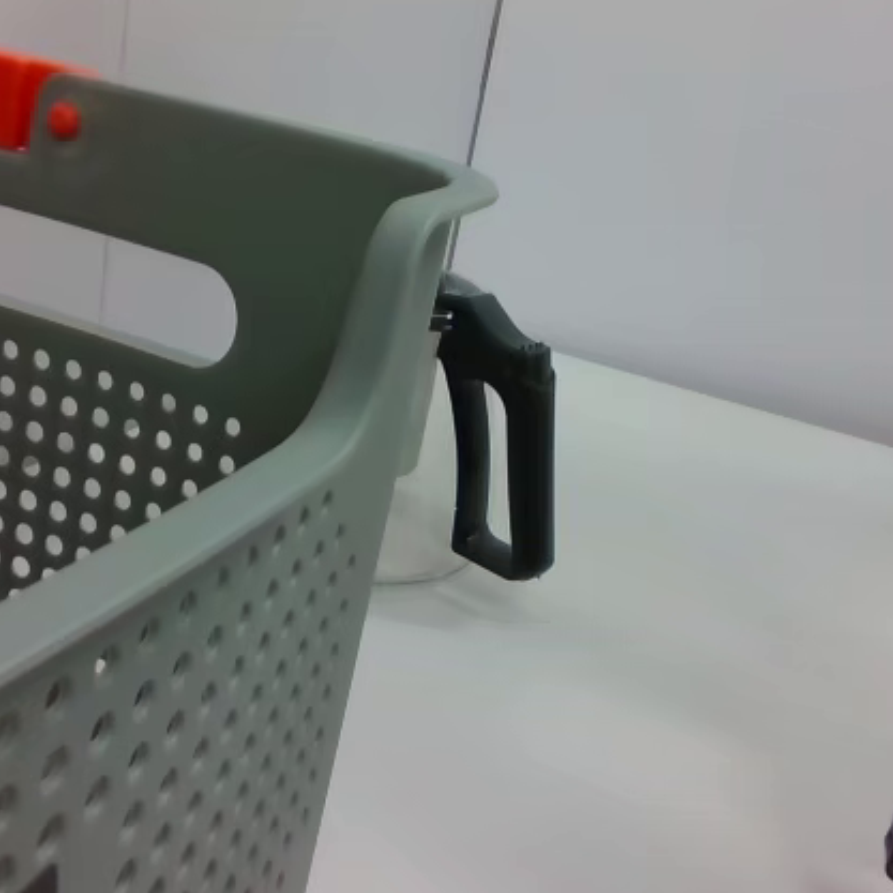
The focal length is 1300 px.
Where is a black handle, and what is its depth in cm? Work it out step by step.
Location: (485, 347)
Edge pixels: (490, 297), (512, 579)
Size in pixels = √((512 − 490)² + (579 − 297)²) = 283 px
Actual size ≈ 10.7 cm
Distance = focal length × actual size / size in pixels = 1300 × 10.7 / 283 = 49.2 cm
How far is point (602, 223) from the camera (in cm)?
86.1
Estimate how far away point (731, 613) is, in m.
0.545
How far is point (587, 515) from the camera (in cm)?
62.1
